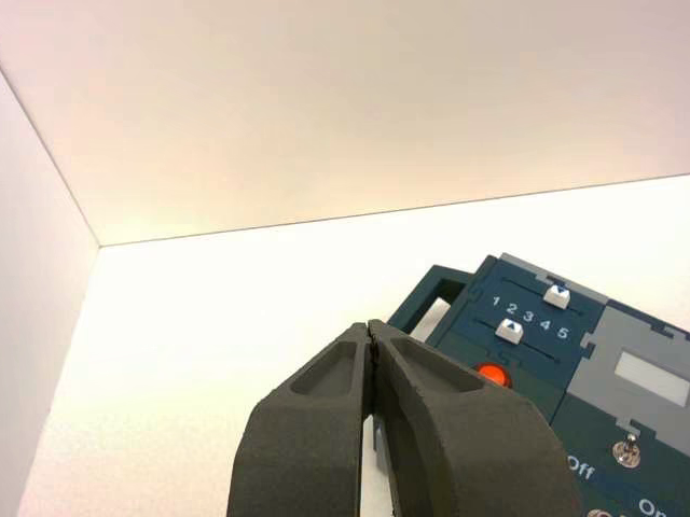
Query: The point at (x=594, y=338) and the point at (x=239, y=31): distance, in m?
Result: That's roughly 0.409 m.
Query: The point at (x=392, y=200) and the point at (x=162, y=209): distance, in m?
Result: That's roughly 0.284 m.
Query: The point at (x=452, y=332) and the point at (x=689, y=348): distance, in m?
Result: That's roughly 0.185 m.
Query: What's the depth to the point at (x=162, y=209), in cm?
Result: Maybe 56.5 cm.
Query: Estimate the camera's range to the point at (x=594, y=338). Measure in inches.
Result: I'd say 15.0 in.
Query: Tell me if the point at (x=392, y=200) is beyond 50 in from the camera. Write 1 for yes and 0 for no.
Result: 0
